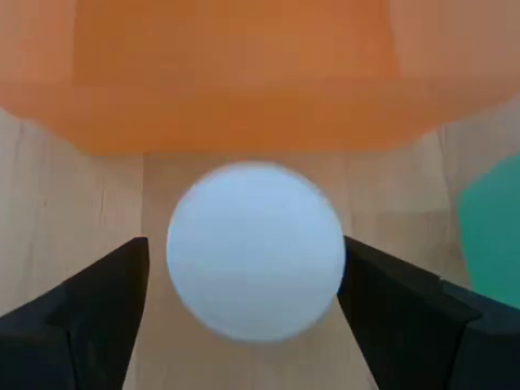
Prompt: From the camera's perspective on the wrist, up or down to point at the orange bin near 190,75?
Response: up

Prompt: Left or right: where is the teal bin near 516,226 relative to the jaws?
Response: right

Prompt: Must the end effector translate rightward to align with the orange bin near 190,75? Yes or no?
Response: no

